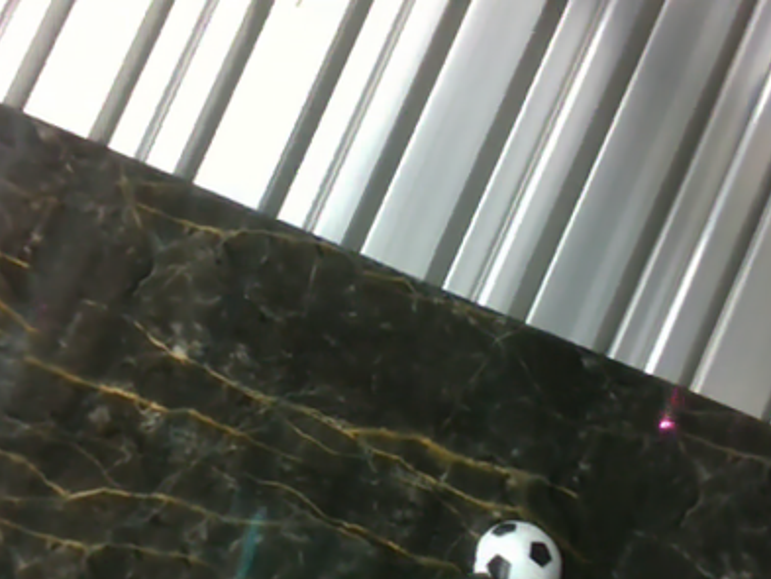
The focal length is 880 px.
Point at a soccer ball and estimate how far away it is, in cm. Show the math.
Pixel: (518, 552)
Edges: (477, 543), (559, 564)
Size in pixels = √((559 - 477)² + (564 - 543)²) = 85 px
Physical size ≈ 3.3 cm
Depth = focal length × physical size / size in pixels = 880 × 3.3 / 85 = 34.2 cm
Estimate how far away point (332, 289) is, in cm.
38.7
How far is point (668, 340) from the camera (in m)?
0.392
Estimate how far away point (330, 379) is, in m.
0.385
